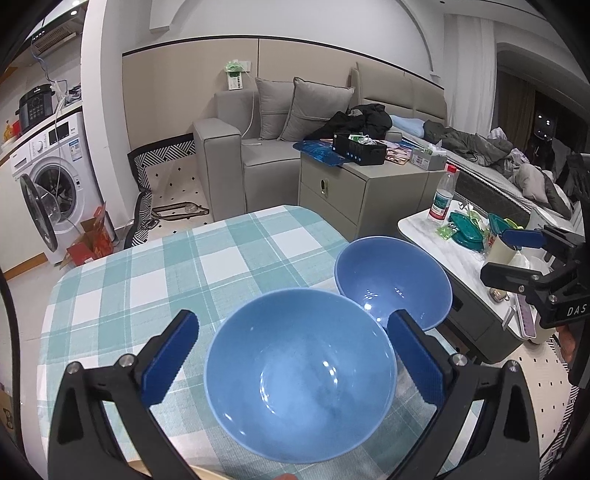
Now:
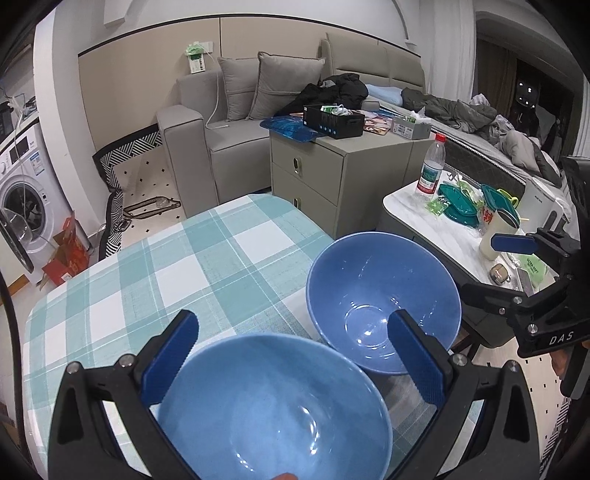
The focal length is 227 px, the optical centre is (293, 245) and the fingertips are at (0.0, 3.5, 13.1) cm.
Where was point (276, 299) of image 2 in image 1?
[305, 285]
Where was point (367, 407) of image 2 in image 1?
[383, 364]
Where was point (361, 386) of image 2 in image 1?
[380, 343]
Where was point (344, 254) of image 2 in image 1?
[364, 252]
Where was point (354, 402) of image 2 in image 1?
[371, 358]
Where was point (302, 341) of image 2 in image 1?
[331, 296]
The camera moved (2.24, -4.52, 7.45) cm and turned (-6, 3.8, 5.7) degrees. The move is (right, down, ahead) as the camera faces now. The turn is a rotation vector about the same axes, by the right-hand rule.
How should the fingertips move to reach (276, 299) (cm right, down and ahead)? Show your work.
Same point in image 1: (305, 285)
Lens distortion: small
With the camera's turn undone = (305, 285) rotated by (6, -3.8, -5.7) degrees = (293, 260)
Shift in y = 260 - 299 = -39 px
Pixels from centre = 260 - 245 = 15 px
Depth = (focal length * move down - pixels from centre * move ahead) / shift = (227 * (-4.52) - 15 * 7.45) / (-39) = (-1026.04 - 111.75) / (-39) = -1137.79 / (-39) = 29.2 cm
Right of the camera ~ -2.3 cm
Down from the camera ~ 7.1 cm
From the fingertips = (right, down, depth) - fingertips = (-2.3, 7.1, 29.2) - (0.0, 3.5, 13.1) = (-2.3, 3.6, 16.1) cm
Is that point where the fingertips would close? no
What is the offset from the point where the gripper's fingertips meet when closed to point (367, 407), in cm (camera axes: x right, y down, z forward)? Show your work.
Same point in image 1: (383, 364)
Lens distortion: too large to triangulate
Estimated depth ~ 12.7 cm
Right of the camera ~ 5.4 cm
Down from the camera ~ 11.7 cm
From the fingertips = (right, down, depth) - fingertips = (5.4, 11.7, 12.7) - (0.0, 3.5, 13.1) = (5.4, 8.2, -0.4) cm
Is that point where the fingertips would close? no
